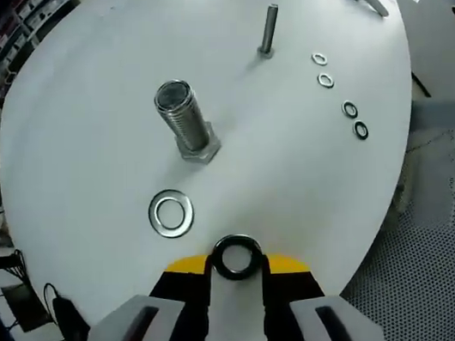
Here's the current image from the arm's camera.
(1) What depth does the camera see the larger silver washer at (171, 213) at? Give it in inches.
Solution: Approximately 5.0in.
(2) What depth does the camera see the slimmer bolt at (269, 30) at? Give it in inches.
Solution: Approximately 4.7in.
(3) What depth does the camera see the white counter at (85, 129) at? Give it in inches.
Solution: Approximately 5.6in.
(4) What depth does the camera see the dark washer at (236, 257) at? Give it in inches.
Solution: Approximately 4.8in.
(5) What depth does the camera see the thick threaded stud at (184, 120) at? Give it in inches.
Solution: Approximately 3.2in.
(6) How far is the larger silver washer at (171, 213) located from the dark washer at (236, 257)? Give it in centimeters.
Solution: 5.8cm or so.
